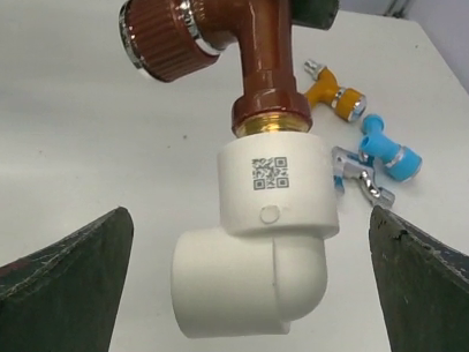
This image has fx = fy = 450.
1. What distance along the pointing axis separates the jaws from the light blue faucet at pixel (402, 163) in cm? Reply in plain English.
Close to 25.2 cm.
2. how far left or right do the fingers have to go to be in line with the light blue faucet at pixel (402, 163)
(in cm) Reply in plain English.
16.6 cm right, roughly.
